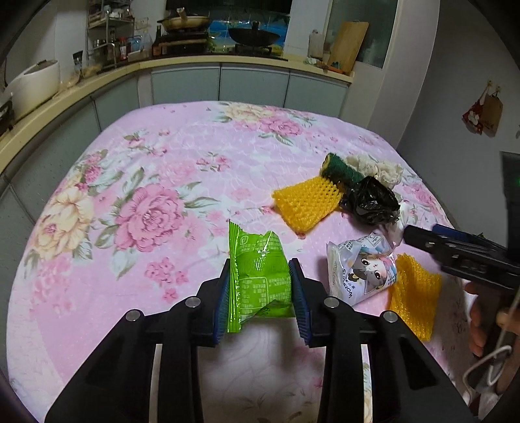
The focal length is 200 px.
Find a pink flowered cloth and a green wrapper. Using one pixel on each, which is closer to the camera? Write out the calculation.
Pink flowered cloth: at (132, 229), depth ~ 15.9 cm
Green wrapper: at (259, 278), depth ~ 9.6 cm
Comparison: 9.6 < 15.9
Closer: green wrapper
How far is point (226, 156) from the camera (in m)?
0.249
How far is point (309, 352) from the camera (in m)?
0.115
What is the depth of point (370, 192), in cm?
18.7
